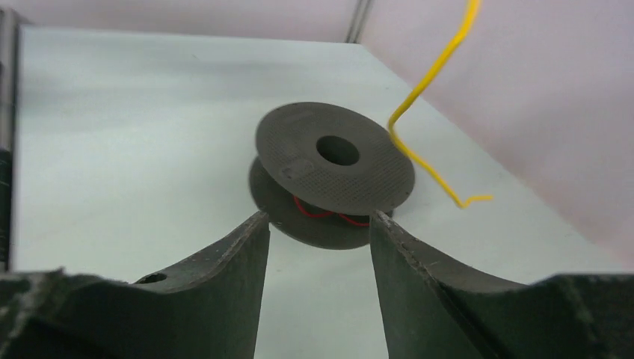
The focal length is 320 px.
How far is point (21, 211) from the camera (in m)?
0.297
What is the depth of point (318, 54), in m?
0.746
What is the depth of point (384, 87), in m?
0.710
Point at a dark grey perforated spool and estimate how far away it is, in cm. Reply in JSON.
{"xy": [331, 166], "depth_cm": 36.2}
